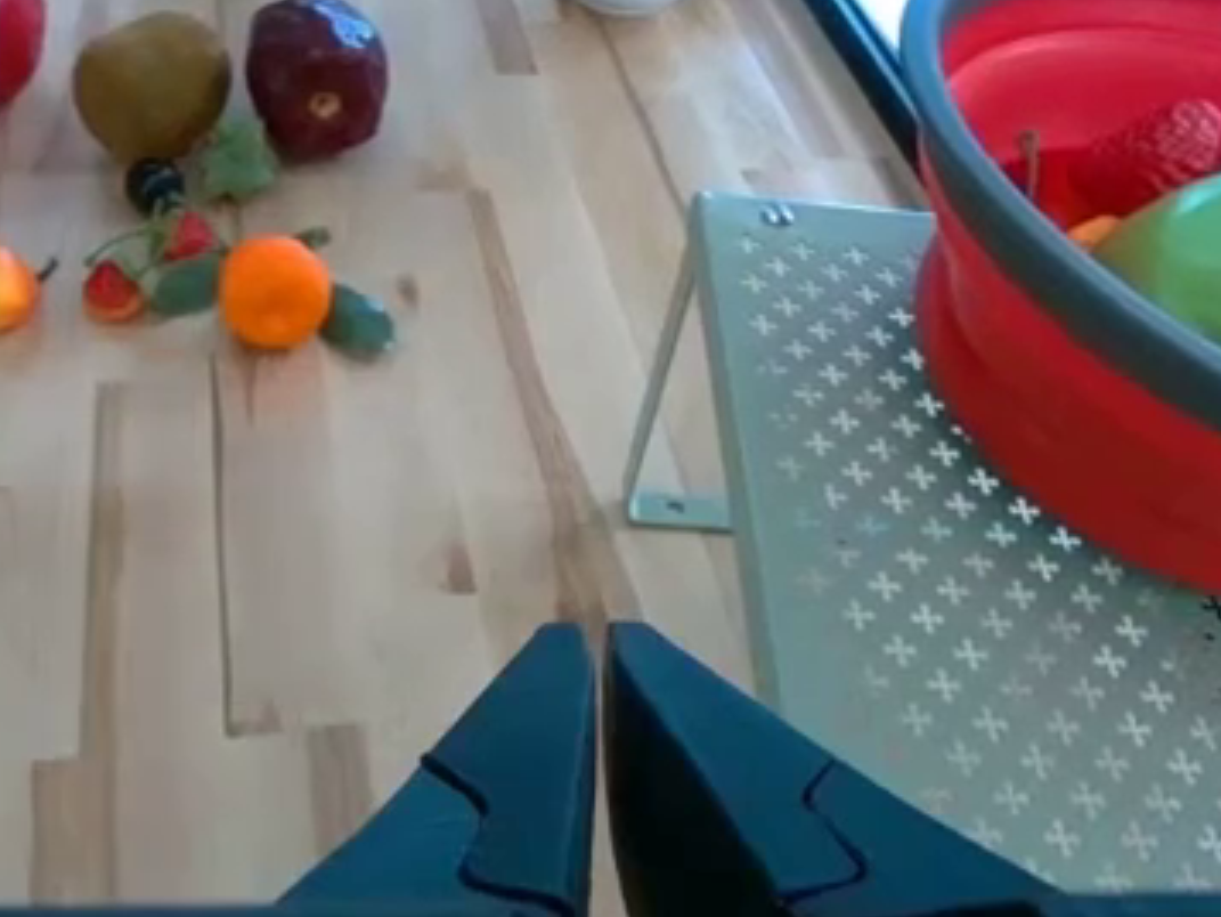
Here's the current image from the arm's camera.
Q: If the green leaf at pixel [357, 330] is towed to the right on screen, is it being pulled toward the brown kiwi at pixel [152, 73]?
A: no
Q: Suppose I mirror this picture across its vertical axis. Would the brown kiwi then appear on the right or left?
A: right
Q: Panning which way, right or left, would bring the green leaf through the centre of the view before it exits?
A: left
